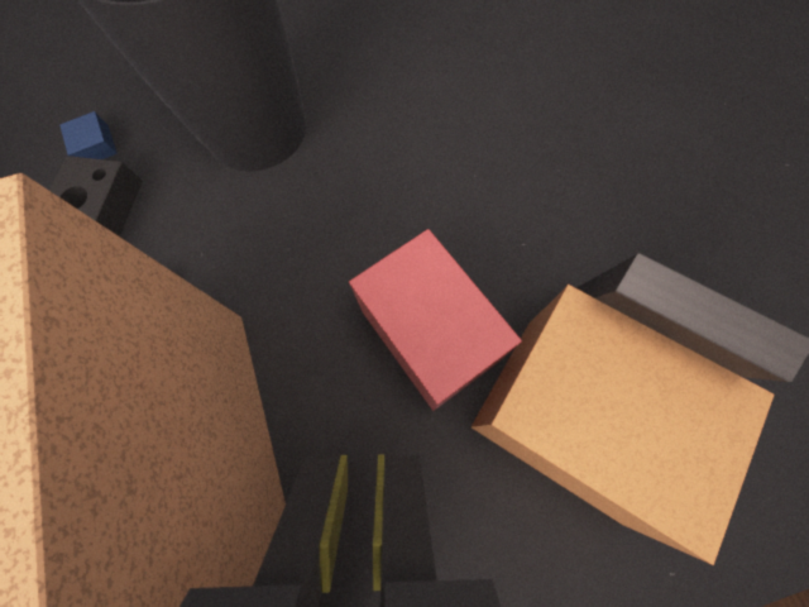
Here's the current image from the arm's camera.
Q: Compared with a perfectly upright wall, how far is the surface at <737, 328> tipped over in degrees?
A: 76
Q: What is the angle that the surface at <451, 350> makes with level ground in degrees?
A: 0
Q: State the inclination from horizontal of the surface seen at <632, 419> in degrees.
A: 0
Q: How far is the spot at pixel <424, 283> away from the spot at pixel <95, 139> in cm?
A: 26.9
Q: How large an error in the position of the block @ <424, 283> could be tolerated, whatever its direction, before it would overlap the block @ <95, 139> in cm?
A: 22.6
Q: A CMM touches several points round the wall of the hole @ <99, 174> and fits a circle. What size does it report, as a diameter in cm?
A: 0.9
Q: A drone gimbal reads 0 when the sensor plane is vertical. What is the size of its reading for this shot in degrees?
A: 72
